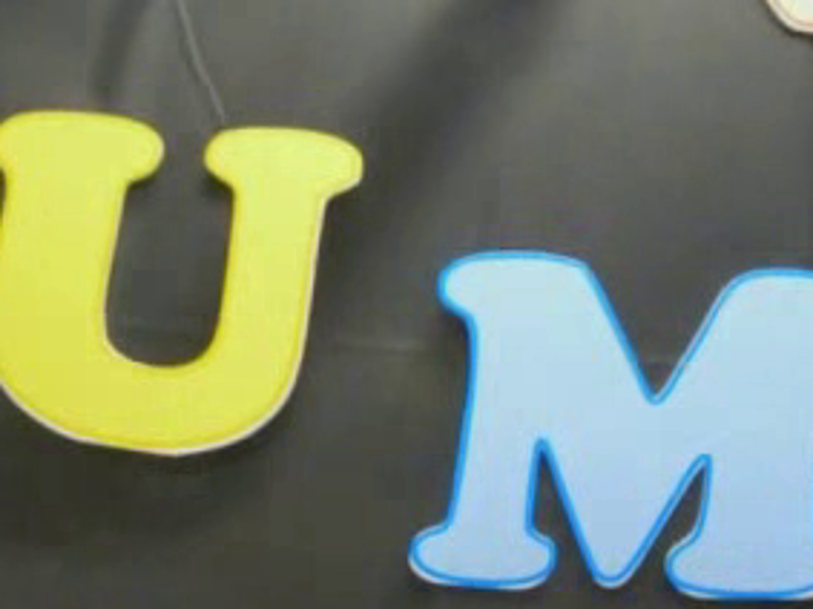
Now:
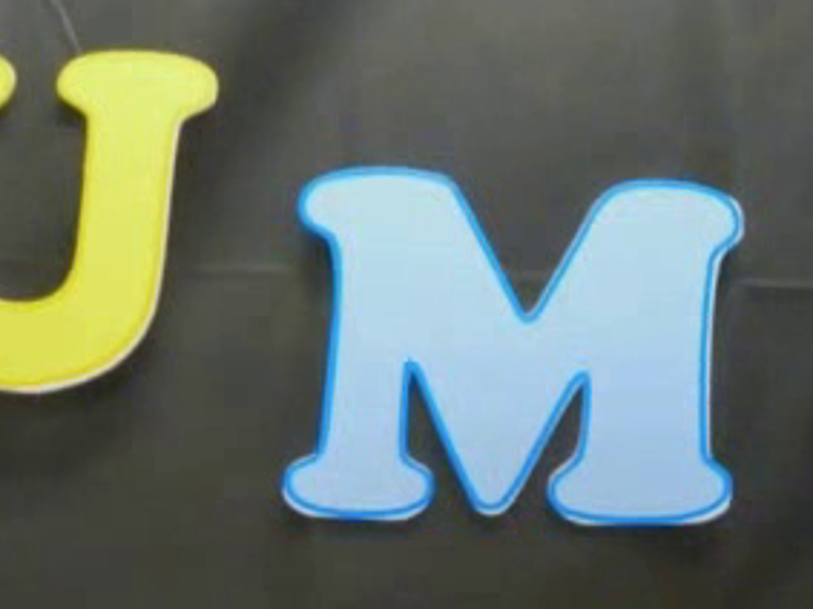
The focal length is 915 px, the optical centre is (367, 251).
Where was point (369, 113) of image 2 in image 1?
[507, 196]
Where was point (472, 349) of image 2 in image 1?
[601, 427]
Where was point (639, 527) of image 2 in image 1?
[752, 601]
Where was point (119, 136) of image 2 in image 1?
[265, 211]
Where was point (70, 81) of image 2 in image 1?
[217, 155]
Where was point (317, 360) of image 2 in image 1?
[451, 434]
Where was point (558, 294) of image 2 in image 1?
[686, 377]
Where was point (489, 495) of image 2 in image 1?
[610, 568]
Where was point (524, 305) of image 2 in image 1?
[652, 387]
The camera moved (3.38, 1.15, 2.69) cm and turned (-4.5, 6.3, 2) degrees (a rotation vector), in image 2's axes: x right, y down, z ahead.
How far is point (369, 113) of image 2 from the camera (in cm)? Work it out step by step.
Same point in image 1: (507, 196)
Lens distortion: too large to triangulate
Estimated depth ≈ 77.0 cm
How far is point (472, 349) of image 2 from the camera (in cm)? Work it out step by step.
Same point in image 1: (601, 427)
Lens distortion: too large to triangulate
Estimated depth ≈ 71.9 cm
